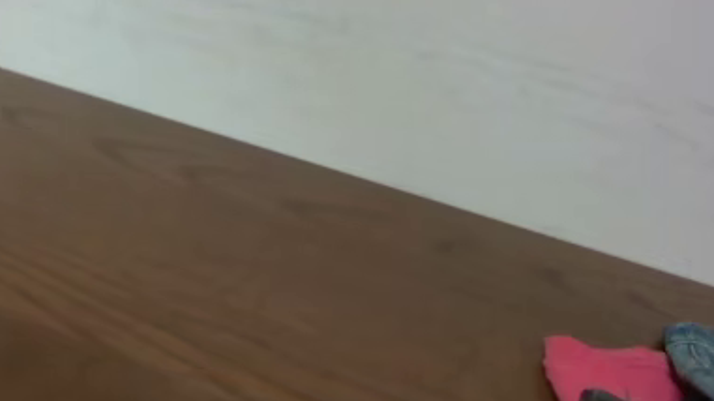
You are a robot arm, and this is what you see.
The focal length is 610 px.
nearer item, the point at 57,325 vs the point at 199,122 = The point at 57,325
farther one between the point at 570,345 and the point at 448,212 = The point at 448,212
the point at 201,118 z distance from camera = 637 mm
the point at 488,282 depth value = 509 mm
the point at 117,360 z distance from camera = 322 mm
